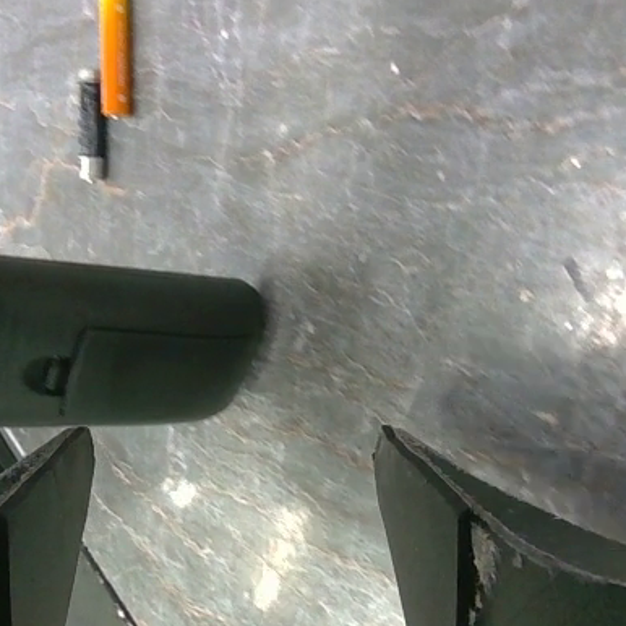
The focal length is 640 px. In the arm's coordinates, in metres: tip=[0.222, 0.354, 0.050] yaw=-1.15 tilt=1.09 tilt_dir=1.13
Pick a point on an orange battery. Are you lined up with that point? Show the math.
Orange battery: pixel (115, 21)
Going straight down, the gripper lands at: (347, 415)
Gap right in the picture: about -0.104 m
Gap up in the picture: about 0.130 m
Picture right, in the arm's axes = (cos(yaw), sin(yaw)) = (cos(-1.15), sin(-1.15)) = (0.408, -0.913)
Picture up, in the arm's axes = (-sin(yaw), cos(yaw)) = (0.913, 0.408)
Move = gap right * picture right + gap up * picture up = -0.104 * (0.408, -0.913) + 0.130 * (0.913, 0.408) = (0.076, 0.148) m
Goal = tip + move = (0.222, 0.354) + (0.076, 0.148) = (0.298, 0.502) m
Distance to move = sqrt(0.076^2 + 0.148^2) = 0.166 m
Lined up (within 0.02 m)? 0.166 >= 0.02, so no
